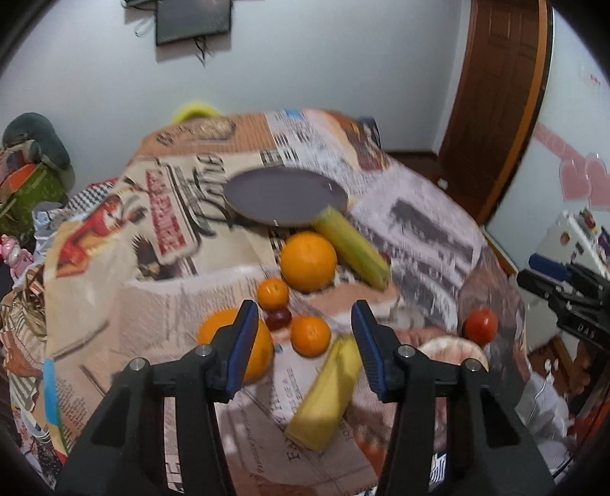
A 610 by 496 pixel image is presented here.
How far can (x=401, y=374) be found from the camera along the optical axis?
63 mm

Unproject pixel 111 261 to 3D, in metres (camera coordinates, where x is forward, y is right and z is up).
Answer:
(0.236, -0.262, -0.020)

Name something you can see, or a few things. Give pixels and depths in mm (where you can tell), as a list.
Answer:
- newsprint cloth (419, 229): 353 mm
- red tomato (481, 326): 217 mm
- wooden door (495, 95)
- dark red grape-like fruit (278, 318): 220 mm
- grey plate (286, 196): 374 mm

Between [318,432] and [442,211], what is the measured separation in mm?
421

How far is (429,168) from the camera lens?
1.851 metres

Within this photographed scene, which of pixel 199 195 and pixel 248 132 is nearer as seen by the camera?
pixel 199 195

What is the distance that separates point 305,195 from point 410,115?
5.979ft

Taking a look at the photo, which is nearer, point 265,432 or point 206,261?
point 265,432

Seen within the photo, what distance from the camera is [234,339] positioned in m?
0.082

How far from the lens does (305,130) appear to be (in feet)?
1.823

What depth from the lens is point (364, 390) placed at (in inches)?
6.96

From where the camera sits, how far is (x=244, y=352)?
0.270 ft

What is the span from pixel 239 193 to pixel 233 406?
29.3 centimetres

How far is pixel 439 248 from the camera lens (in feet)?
1.075

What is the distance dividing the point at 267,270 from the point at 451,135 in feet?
7.349

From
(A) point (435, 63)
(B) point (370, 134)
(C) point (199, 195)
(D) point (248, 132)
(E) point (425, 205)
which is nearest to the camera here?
(C) point (199, 195)

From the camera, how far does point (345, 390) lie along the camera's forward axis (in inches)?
6.30

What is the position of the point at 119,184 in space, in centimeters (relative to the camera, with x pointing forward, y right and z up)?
(32.0, -34.2, 11.2)
